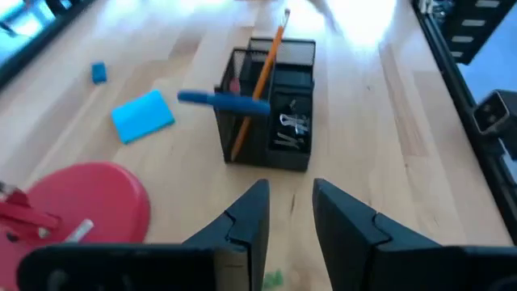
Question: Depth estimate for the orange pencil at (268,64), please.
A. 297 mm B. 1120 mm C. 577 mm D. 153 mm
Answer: A

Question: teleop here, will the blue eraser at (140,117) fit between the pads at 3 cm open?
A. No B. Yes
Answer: A

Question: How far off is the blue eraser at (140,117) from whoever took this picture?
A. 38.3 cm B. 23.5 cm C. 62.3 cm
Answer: A

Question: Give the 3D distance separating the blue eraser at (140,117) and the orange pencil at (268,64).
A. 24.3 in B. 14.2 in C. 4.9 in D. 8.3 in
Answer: D

